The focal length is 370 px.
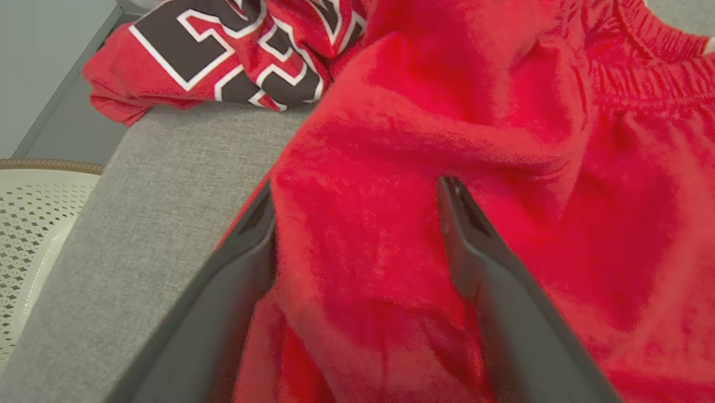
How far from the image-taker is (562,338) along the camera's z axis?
6.4 centimetres

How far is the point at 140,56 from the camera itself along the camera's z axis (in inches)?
6.07

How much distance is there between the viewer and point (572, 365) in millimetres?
61

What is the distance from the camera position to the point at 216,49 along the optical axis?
0.157m

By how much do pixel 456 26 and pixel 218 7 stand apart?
118 millimetres

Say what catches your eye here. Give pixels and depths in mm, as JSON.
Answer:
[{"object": "grey cushion", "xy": [157, 172], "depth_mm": 171}, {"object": "crumpled red garment", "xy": [472, 97], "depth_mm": 94}]

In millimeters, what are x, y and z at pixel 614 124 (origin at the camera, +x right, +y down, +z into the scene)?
(94, -28, 131)

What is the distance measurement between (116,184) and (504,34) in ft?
0.593

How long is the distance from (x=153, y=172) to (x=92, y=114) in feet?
1.635

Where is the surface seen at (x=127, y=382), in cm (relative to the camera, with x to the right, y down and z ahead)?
(-3.5, 2.8, 5.7)

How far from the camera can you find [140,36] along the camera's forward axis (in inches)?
6.05

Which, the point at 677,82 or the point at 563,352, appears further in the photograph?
the point at 677,82

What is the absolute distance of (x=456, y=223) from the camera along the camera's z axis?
88 millimetres

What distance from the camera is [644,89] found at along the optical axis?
13.0 cm

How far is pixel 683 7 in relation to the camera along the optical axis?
178 mm

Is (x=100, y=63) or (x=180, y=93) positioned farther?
(x=100, y=63)

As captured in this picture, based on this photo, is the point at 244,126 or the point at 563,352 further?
the point at 244,126
